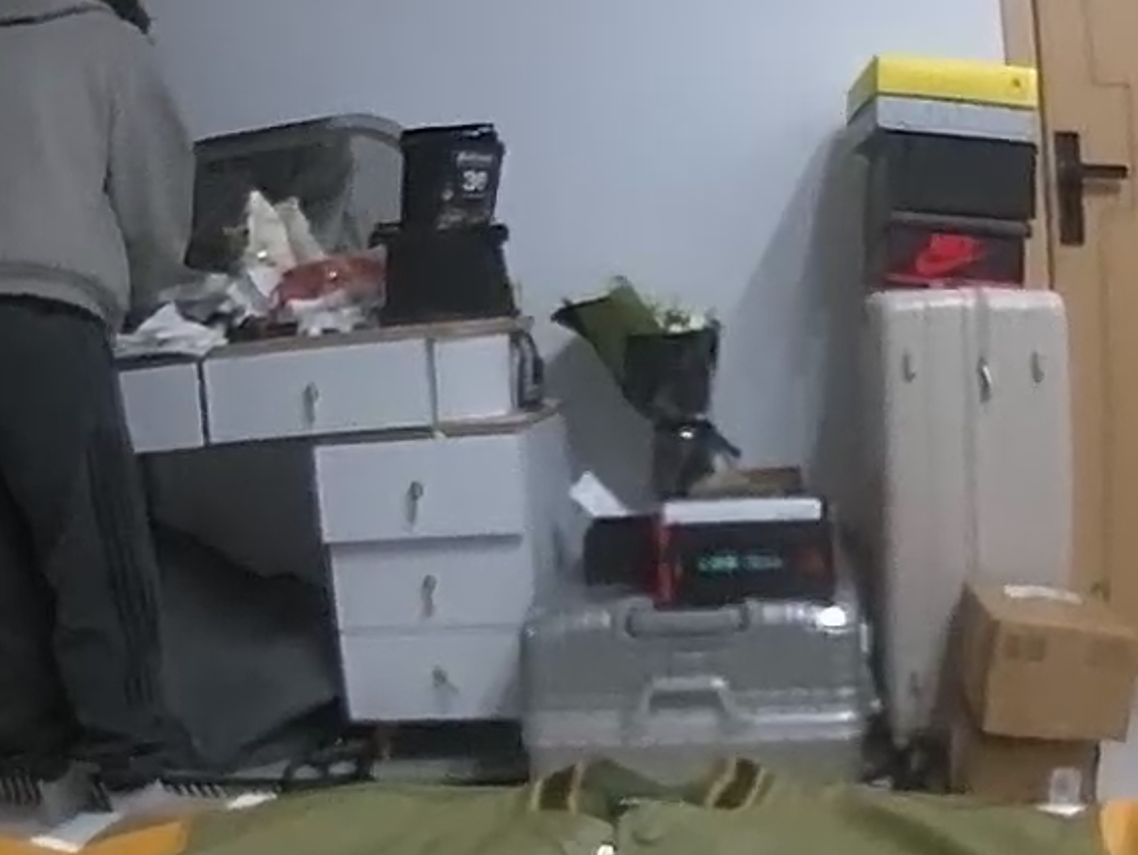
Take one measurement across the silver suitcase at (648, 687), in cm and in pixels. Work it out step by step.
Real span ≈ 44.6 cm
Edges: (525, 687), (871, 687)
Span in pixels = 871 − 525 = 346 px
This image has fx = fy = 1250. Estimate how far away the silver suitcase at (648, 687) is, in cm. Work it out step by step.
Distance = focal length × real span / span in pixels = 1250 × 44.6 / 346 = 161.1 cm
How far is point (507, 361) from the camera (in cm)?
180.0
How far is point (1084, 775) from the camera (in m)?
1.443
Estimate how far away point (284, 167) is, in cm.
196.9
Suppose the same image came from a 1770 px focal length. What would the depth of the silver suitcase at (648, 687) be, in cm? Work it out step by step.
Distance = focal length × real span / span in pixels = 1770 × 44.6 / 346 = 228.2 cm
